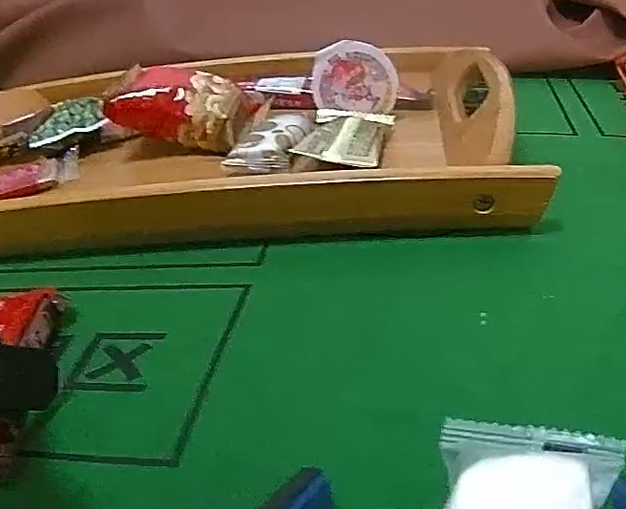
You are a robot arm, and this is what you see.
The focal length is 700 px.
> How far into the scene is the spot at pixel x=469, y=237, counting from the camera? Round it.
29 centimetres.
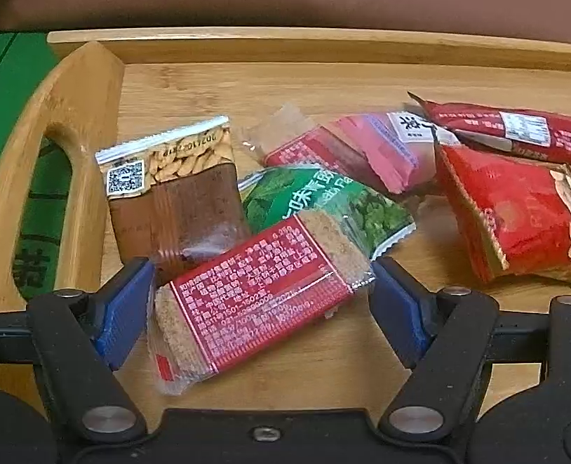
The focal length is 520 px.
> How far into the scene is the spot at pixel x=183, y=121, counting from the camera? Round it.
24 centimetres.
